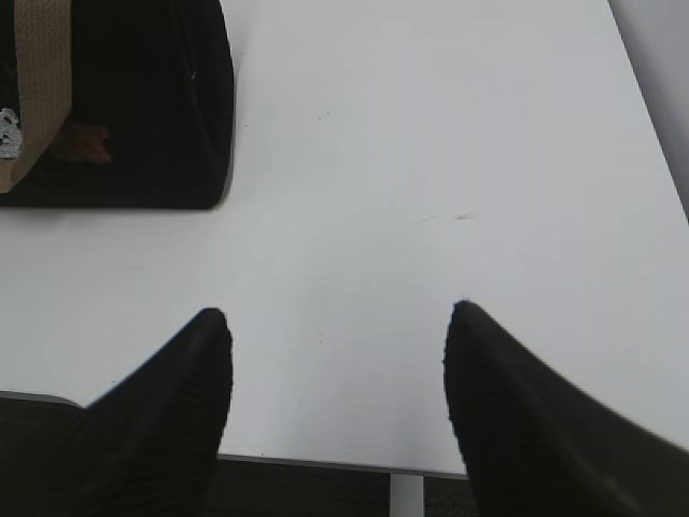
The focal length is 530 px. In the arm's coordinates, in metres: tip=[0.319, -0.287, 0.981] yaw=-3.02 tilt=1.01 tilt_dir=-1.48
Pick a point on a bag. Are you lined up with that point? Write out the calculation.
Bag: pixel (144, 139)
Spot straight below the gripper: (317, 493)
Error right in the picture ≈ -0.117 m
Error up in the picture ≈ 0.204 m
Picture right, in the arm's axes = (cos(yaw), sin(yaw)) = (cos(-3.02), sin(-3.02)) = (-0.993, -0.121)
Picture up, in the arm's axes = (-sin(yaw), cos(yaw)) = (0.121, -0.993)
Move = error right · picture right + error up · picture up = -0.117 · (-0.993, -0.121) + 0.204 · (0.121, -0.993) = (0.141, -0.188) m
New position = tip + move = (0.319, -0.287) + (0.141, -0.188) = (0.460, -0.475) m
Distance to move = √(0.141² + (-0.188)²) = 0.235 m
Lined up (within 0.02 m)? 0.235 ≥ 0.02, so no
